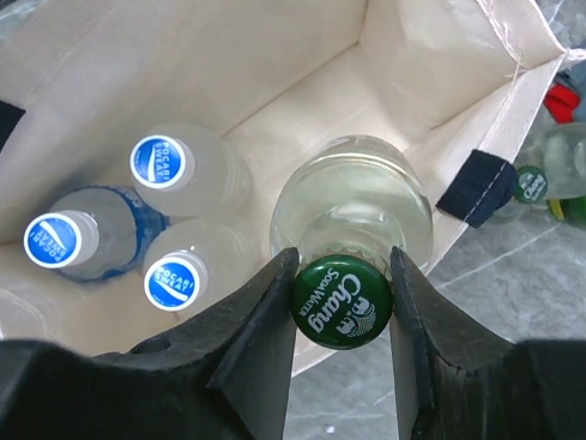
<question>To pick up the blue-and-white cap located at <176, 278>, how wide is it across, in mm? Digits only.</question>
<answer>34</answer>
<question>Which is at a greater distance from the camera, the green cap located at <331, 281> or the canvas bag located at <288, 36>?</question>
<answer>canvas bag</answer>
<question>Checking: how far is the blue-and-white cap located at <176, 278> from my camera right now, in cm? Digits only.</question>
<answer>25.5</answer>
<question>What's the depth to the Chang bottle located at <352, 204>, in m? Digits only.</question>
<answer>0.162</answer>
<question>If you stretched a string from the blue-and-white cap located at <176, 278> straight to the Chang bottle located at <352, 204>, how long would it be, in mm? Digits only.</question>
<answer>141</answer>
